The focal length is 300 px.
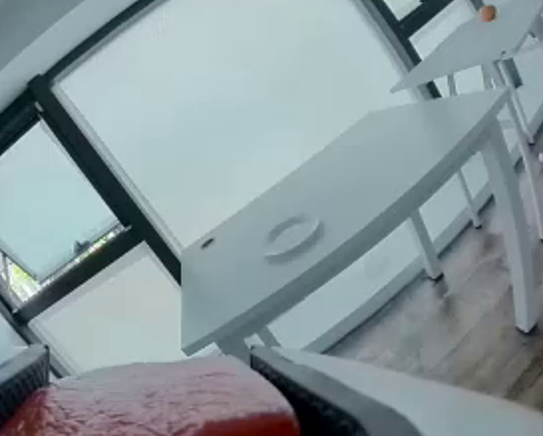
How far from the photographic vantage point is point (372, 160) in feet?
2.63

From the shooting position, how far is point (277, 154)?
1.50 m

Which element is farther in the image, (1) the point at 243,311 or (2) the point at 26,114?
(2) the point at 26,114

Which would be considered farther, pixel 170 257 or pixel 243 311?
pixel 170 257

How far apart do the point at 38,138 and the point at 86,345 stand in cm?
114.8

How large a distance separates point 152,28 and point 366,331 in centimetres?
168.0

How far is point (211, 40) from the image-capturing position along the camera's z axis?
1301mm

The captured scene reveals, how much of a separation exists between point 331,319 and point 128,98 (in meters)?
1.38

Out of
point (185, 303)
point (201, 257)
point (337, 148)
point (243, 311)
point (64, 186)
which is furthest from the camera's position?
point (64, 186)

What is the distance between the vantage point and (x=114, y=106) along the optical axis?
119.8 cm

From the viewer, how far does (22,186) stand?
1.16 m

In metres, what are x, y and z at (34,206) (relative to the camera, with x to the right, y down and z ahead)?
(-1.207, -0.047, 1.229)

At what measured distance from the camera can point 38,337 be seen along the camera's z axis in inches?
47.90

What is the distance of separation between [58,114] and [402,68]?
1801mm

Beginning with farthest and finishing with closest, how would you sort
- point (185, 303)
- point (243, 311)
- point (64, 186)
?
point (64, 186) → point (185, 303) → point (243, 311)

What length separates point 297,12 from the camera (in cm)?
141.7

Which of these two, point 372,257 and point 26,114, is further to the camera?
point 372,257

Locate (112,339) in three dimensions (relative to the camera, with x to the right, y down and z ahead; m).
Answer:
(-0.791, 0.674, 1.390)

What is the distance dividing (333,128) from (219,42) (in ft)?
2.30

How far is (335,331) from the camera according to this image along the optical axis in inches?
54.47

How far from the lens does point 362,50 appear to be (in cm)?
156.5

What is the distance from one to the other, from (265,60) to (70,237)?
140.6 cm

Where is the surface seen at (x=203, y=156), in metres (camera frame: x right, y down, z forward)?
(-0.304, -0.290, 1.380)
